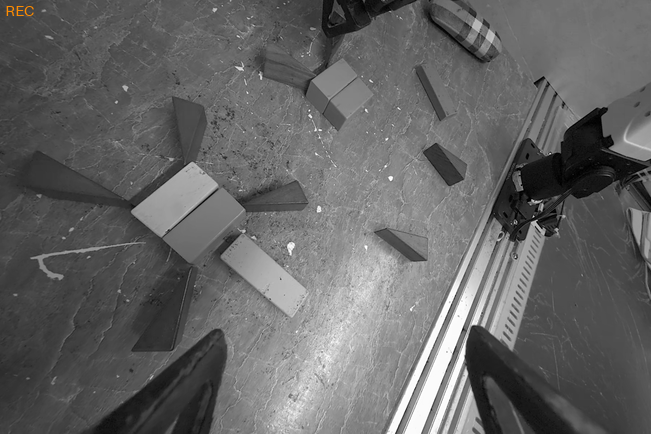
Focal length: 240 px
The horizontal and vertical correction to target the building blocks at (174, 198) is 14.3 centimeters left and 0.3 centimeters up.
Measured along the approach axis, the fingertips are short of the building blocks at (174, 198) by 12.1 centimeters.
